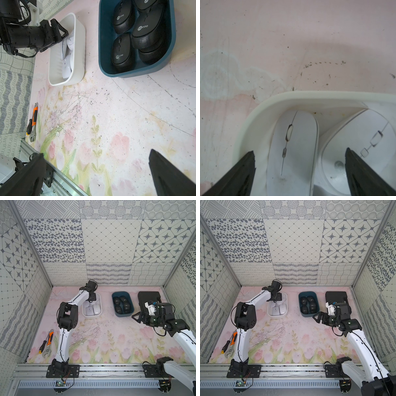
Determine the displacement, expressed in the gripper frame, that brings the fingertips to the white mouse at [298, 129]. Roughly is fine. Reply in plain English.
Move the gripper 0 centimetres to the left, 1 centimetre up and 2 centimetres forward.
